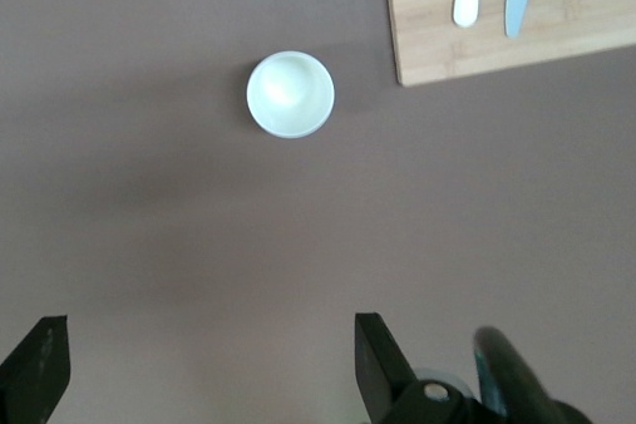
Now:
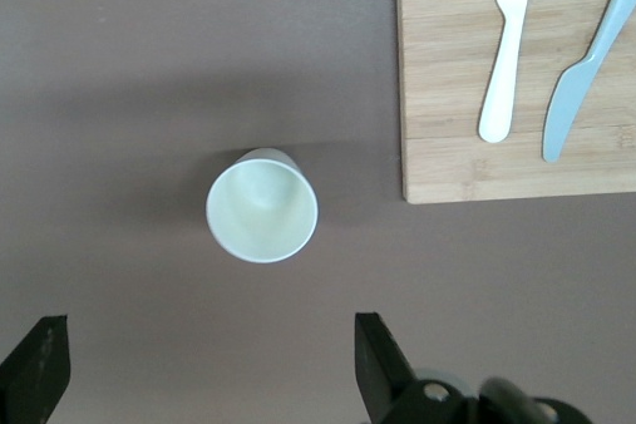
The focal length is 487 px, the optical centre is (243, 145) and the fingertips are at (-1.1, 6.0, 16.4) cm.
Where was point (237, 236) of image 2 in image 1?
[271, 119]
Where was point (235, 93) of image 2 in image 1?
[253, 12]
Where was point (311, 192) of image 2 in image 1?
[328, 73]
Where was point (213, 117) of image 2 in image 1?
[238, 34]
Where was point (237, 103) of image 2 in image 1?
[256, 20]
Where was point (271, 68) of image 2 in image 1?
out of view
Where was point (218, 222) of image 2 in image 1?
[256, 108]
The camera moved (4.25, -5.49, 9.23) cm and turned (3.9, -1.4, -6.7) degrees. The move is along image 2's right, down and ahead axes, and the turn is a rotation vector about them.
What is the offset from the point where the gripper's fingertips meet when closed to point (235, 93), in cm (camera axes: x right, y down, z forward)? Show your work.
In image 1: (253, 12)
Lens distortion: small
Without the rotation = (253, 12) rotated by (-3.9, 1.4, 6.7) degrees = (278, 50)
Disparity in x = 278 - 235 = 43 px
Pixels from centre = 278 - 243 = 35 px
Depth = (focal length × move right - pixels from centre × move ahead) / disparity = (487 × 4.25 - 35 × 9.23) / 43 = (2069.75 - 323.05) / 43 = 1746.7 / 43 = 40.6 cm
Right of the camera = (x - centre x) × depth / focal length = (235 - 243) × 40.6 / 487 = -0.7 cm
Down from the camera = (y - centre y) × depth / focal length = (93 - 145) × 40.6 / 487 = -4.3 cm
From the fingertips = (right, down, depth) - fingertips = (-0.7, -4.3, 40.6) - (-1.1, 6.0, 16.4) = (0.4, -10.3, 24.2) cm
Between the fingers? no
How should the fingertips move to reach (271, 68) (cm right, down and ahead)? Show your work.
In image 1: out of view, so can't triangulate
Depth by eye ≈ 39.6 cm
Right of the camera = (x - centre x) × depth / focal length = (271 - 243) × 39.6 / 487 = 2.3 cm
Down from the camera = (y - centre y) × depth / focal length = (68 - 145) × 39.6 / 487 = -6.3 cm
From the fingertips = (right, down, depth) - fingertips = (2.3, -6.3, 39.6) - (-1.1, 6.0, 16.4) = (3.4, -12.3, 23.2) cm
Between the fingers? no
